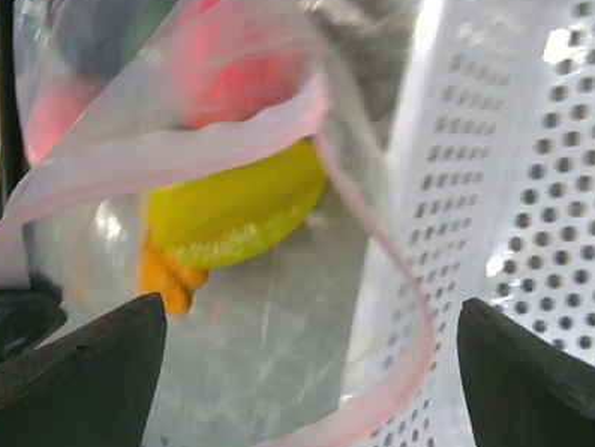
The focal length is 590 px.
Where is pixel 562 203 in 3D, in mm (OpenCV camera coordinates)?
(122, -9, 265)

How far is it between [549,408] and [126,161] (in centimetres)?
10.4

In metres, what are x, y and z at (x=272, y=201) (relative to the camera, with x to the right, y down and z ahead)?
(-0.011, -0.010, 0.270)

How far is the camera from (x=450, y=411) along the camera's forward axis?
309 mm

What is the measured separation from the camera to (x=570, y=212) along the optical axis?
264 millimetres

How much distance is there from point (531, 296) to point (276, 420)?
190mm

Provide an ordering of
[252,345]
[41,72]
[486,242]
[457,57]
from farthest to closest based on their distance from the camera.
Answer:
[41,72], [252,345], [486,242], [457,57]

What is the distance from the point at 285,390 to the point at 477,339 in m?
0.267

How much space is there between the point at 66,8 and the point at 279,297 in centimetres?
24.8

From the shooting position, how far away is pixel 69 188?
0.140 metres

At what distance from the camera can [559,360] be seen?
0.098 m

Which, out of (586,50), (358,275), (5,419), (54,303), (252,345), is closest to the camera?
(5,419)

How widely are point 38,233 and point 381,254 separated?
124mm

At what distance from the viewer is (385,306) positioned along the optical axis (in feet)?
0.783

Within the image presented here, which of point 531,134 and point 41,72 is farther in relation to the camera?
point 41,72

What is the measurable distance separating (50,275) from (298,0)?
22.0 centimetres

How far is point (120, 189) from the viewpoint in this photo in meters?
0.141

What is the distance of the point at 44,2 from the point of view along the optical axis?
426 millimetres

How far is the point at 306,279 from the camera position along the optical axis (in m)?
0.353

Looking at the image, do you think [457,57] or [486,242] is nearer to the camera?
[457,57]

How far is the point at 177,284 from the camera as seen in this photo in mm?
319

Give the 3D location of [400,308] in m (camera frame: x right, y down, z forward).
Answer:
(0.044, 0.036, 0.249)

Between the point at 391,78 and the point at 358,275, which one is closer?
the point at 391,78
